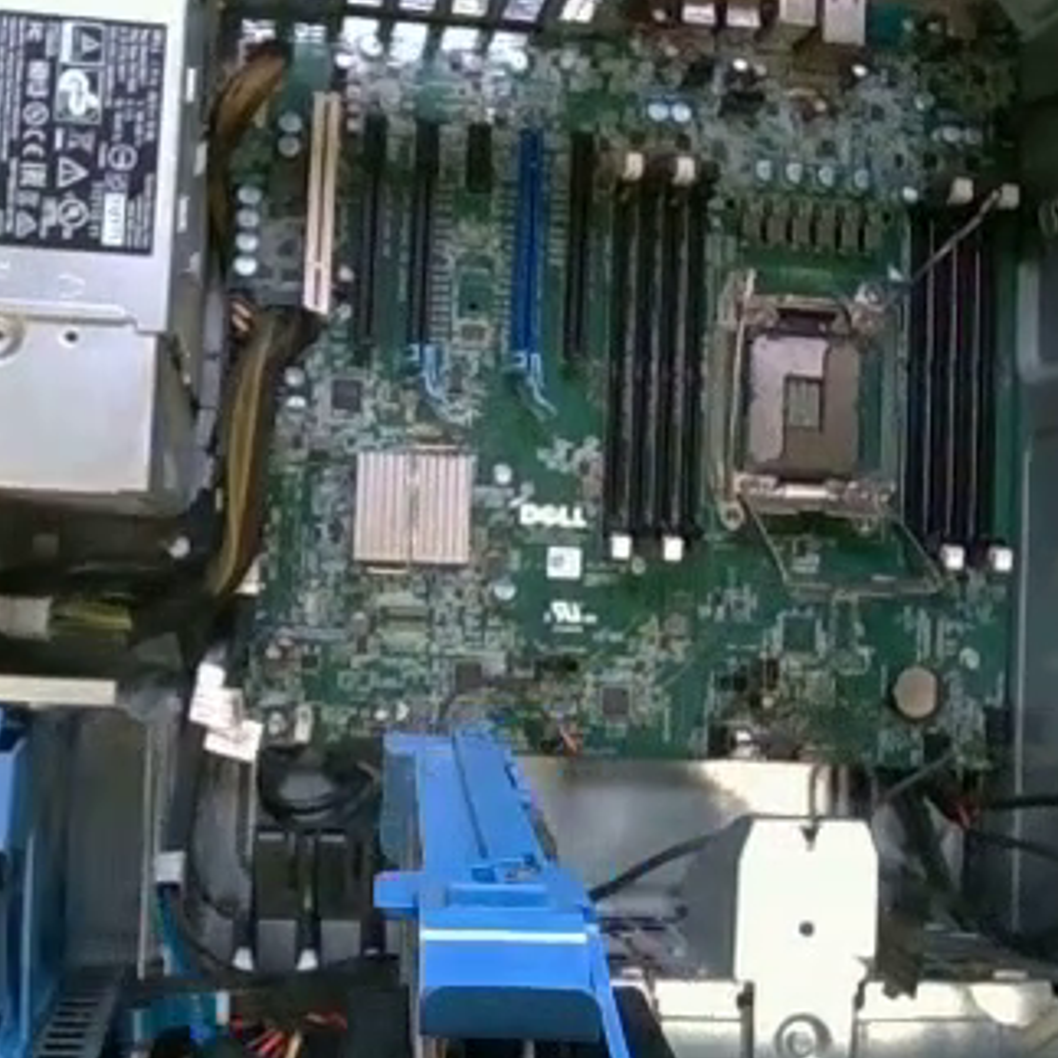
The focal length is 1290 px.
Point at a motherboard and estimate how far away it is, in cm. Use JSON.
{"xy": [633, 384], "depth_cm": 51.0}
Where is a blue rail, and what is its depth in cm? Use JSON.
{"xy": [506, 1036], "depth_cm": 10.5}
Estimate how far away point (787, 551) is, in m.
0.52
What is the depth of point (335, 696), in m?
0.50
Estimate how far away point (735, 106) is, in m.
0.52
